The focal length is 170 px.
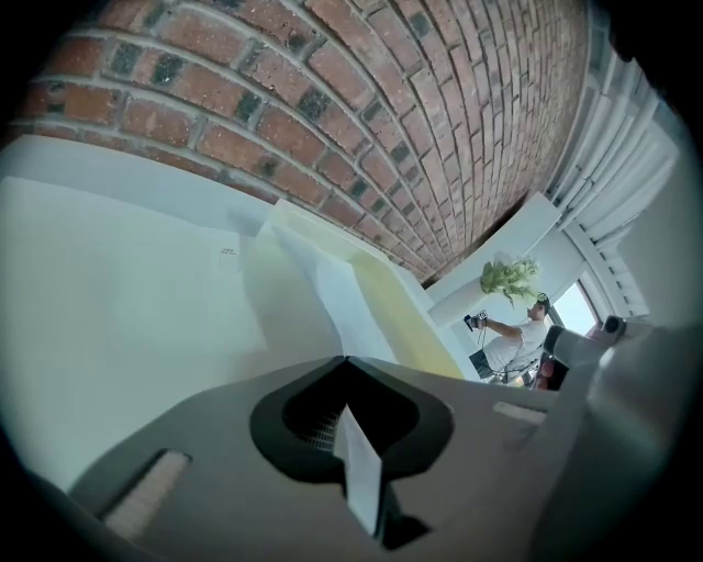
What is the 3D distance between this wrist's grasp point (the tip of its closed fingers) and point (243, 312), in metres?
0.094

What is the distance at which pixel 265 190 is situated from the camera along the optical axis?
0.239 m

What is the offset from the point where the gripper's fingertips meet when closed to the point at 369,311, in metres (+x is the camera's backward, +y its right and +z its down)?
(-0.134, 0.022, -0.004)

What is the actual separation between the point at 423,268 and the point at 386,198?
72.0 centimetres

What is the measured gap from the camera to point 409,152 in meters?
0.291

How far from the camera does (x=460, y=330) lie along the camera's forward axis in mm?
1045

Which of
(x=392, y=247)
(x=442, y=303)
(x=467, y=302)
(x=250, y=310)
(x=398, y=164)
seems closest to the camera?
(x=250, y=310)

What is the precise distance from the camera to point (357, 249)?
24.0 cm

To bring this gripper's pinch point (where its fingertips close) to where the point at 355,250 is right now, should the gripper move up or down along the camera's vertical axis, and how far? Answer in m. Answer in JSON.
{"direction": "up", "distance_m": 0.094}

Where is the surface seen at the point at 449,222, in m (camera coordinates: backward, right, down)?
(-0.643, 0.441, -0.248)

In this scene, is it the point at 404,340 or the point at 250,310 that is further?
the point at 404,340

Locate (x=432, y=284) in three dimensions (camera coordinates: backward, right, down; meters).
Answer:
(-1.353, 0.721, 0.055)

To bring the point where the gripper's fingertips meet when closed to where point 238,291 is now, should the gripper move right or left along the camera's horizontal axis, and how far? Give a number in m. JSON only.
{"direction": "left", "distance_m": 0.099}

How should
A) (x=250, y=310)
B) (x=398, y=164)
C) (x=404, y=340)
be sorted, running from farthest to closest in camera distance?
(x=398, y=164) → (x=404, y=340) → (x=250, y=310)

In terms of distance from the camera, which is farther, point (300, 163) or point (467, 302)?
point (467, 302)

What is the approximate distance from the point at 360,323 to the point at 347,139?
292mm

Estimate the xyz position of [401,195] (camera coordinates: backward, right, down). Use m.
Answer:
(-0.394, 0.135, -0.215)

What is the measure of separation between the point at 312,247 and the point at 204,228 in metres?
0.123

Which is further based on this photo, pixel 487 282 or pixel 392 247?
pixel 392 247

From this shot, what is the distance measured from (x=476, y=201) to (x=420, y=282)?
0.762 meters

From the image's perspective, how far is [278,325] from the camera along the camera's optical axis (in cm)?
12.8

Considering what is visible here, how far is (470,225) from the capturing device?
0.791 m

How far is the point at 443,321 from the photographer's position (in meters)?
0.403

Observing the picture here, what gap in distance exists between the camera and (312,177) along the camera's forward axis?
26.0 centimetres

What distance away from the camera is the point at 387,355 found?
0.206m

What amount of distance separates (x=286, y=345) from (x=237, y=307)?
48 mm

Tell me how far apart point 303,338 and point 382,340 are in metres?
0.125
